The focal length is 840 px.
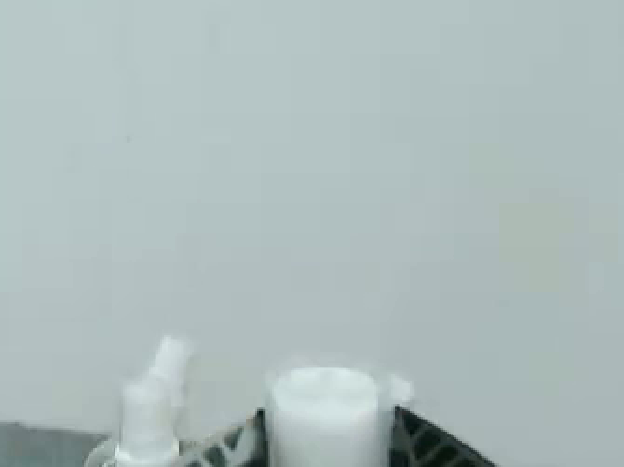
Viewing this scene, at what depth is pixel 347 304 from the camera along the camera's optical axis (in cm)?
61.7

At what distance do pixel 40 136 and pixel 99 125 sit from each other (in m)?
0.036

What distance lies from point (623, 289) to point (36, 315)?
43.3 cm

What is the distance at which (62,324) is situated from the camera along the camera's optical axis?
1.940 feet

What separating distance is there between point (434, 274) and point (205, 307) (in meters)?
0.168

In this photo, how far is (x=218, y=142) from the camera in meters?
0.555

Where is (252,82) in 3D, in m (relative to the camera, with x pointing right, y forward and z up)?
(-0.037, 0.540, 0.094)

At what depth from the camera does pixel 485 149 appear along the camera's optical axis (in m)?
0.579

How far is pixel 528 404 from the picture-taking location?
2.195 ft

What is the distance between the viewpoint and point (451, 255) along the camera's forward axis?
0.610 metres

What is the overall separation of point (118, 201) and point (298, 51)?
15.3 cm

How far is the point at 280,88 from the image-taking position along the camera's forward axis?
1.784ft

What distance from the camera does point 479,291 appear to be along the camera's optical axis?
62.4 cm

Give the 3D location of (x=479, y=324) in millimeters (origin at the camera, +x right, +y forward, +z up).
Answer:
(129, 635, -70)

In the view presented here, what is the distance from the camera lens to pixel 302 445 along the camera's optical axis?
4.78 inches

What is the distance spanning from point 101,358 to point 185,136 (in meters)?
0.174

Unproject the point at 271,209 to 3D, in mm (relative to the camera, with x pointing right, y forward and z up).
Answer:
(-28, 581, 16)

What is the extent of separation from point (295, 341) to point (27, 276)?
0.622ft
